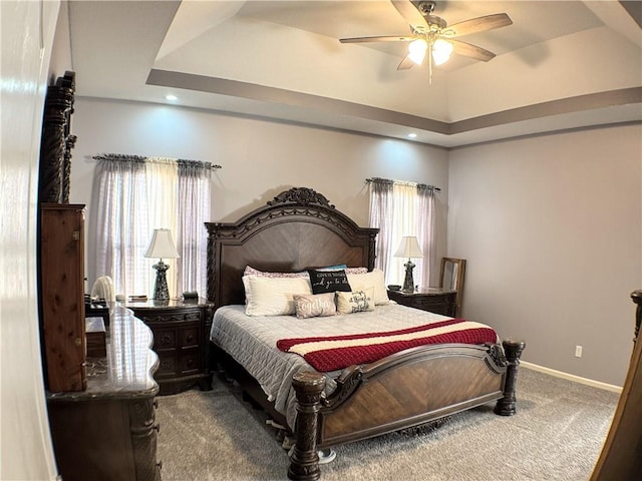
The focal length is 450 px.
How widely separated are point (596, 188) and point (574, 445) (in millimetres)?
2666

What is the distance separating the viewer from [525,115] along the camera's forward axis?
4.67m

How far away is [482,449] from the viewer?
10.2 ft

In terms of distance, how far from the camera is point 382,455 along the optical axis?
299cm

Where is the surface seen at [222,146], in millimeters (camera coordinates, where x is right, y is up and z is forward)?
(-1029, 977, 4691)

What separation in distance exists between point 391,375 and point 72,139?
245 centimetres

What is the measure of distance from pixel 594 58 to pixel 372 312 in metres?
3.05

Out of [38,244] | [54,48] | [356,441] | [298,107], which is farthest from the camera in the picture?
[298,107]

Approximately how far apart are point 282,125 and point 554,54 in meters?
2.77

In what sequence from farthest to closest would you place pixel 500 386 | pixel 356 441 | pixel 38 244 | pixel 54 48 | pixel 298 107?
1. pixel 298 107
2. pixel 500 386
3. pixel 356 441
4. pixel 54 48
5. pixel 38 244

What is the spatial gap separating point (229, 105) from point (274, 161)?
0.79 m

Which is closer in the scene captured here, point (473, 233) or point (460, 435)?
point (460, 435)

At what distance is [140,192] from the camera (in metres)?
4.31

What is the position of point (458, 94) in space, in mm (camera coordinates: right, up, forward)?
(1589, 1682, 5191)

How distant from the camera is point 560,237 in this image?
16.1ft

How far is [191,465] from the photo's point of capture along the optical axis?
279cm

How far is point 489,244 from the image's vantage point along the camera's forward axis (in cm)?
567

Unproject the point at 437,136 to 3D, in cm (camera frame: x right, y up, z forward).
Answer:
(145, 129, 561)

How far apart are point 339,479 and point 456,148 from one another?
474 cm

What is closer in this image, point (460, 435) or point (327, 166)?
point (460, 435)

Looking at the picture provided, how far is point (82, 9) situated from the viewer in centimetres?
253

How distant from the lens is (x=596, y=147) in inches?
183

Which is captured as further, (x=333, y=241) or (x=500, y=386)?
(x=333, y=241)
